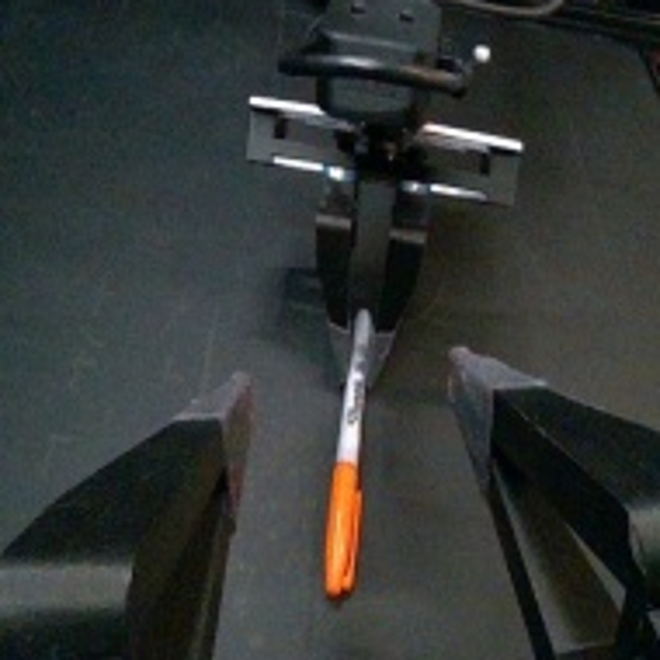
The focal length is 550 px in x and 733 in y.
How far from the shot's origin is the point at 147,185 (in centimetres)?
38.3

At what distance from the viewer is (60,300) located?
33.1 centimetres

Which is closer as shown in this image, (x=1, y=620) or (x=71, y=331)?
(x=1, y=620)

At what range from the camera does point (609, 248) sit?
40.7 cm

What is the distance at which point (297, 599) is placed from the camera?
10.48 inches

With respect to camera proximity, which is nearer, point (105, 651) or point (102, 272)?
point (105, 651)

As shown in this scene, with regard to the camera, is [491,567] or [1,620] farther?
[491,567]

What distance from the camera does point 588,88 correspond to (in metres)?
0.506

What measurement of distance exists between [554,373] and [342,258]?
0.154m

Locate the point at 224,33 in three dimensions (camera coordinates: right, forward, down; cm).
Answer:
(-9.5, 48.1, -20.0)

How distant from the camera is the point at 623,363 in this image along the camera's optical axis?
0.356 m

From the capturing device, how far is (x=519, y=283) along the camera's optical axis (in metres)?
0.379

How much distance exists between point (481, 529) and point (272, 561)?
4.37 inches

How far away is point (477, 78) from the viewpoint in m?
0.493

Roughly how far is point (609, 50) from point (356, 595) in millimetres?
499

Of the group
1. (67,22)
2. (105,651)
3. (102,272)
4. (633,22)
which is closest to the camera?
(105,651)

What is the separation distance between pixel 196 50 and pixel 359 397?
0.299 m

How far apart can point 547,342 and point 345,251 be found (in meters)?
0.155

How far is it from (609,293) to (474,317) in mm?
108

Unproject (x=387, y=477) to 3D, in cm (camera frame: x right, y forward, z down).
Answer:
(3.2, 30.0, 6.0)

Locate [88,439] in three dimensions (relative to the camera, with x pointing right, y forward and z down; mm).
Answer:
(-128, 292, 43)

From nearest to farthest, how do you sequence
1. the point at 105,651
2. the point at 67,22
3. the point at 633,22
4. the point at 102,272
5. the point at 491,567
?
the point at 105,651
the point at 491,567
the point at 102,272
the point at 67,22
the point at 633,22

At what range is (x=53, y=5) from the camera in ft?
1.552
